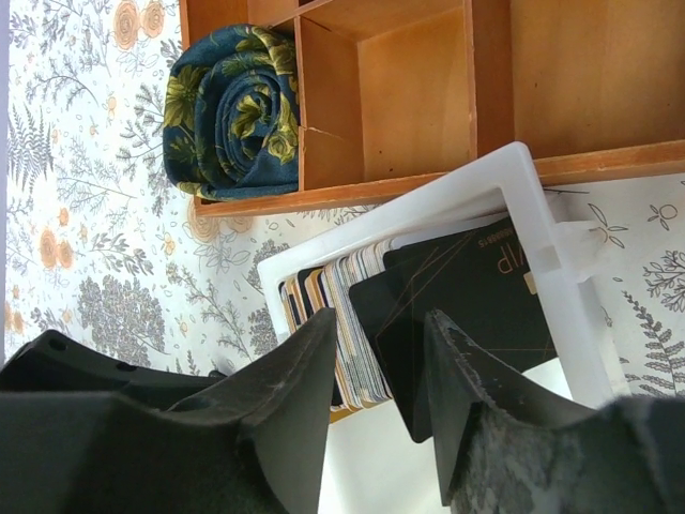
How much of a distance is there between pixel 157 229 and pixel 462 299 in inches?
12.23

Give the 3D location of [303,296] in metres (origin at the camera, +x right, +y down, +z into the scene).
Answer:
(-0.015, 0.015, 0.183)

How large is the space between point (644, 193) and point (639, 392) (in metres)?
0.082

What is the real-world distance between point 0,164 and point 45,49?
17.6 centimetres

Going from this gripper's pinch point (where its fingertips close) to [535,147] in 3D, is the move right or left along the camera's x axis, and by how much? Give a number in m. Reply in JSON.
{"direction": "right", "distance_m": 0.072}

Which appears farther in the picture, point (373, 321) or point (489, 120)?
point (489, 120)

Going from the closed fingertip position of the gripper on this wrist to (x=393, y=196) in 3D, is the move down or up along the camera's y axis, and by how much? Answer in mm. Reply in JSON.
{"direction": "up", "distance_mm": 46}

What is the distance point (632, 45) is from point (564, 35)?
0.027m

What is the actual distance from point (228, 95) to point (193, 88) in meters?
0.019

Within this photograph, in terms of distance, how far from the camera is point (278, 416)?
6.9 cm

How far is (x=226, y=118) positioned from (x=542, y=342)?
205mm

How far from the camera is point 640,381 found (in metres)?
0.179

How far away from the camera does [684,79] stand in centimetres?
16.0

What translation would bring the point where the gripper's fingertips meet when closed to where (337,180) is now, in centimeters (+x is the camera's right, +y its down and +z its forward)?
(-1.4, -5.9, 8.7)

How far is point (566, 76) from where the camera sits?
18.5cm

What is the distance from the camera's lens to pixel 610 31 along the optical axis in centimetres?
17.4

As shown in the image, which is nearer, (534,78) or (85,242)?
(534,78)

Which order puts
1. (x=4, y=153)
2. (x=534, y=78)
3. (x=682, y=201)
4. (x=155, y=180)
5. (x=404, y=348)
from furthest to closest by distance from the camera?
1. (x=4, y=153)
2. (x=155, y=180)
3. (x=534, y=78)
4. (x=682, y=201)
5. (x=404, y=348)

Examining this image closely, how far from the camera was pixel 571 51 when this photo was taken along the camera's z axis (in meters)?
0.183

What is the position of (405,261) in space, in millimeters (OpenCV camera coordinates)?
(21, 2, 151)

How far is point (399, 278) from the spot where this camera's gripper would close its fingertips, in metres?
0.014

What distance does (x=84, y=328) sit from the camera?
1.603ft

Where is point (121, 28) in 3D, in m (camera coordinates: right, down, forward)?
(-0.181, -0.188, 0.397)

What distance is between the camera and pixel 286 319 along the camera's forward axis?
0.628 feet

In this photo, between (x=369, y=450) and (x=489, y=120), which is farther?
(x=369, y=450)

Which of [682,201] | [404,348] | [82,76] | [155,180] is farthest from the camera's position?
[82,76]

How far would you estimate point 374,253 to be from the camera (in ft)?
0.530
